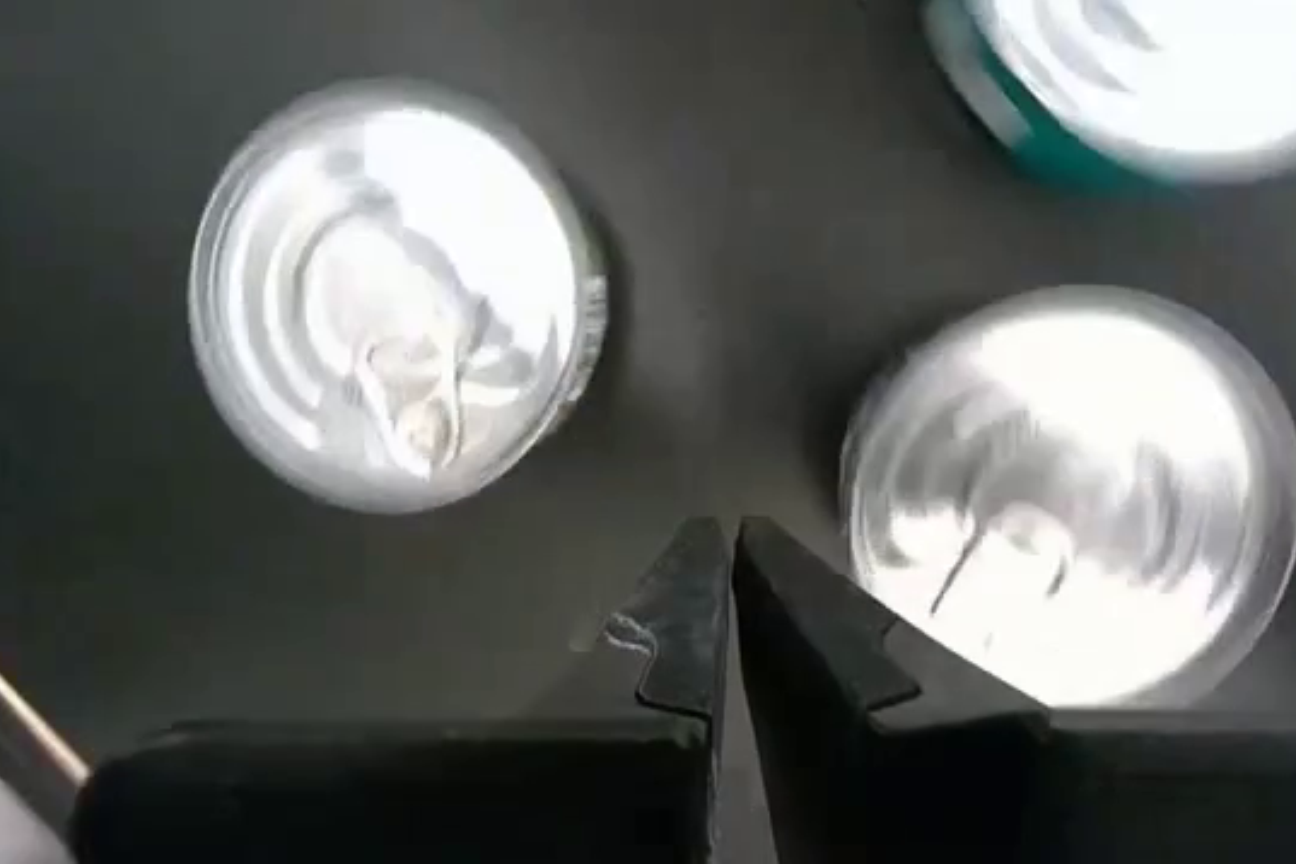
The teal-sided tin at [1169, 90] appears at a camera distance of 14 cm.
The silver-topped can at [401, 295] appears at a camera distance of 16 cm.
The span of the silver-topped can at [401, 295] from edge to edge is 9 cm.
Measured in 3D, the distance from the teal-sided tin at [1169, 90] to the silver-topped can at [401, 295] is 15 cm.
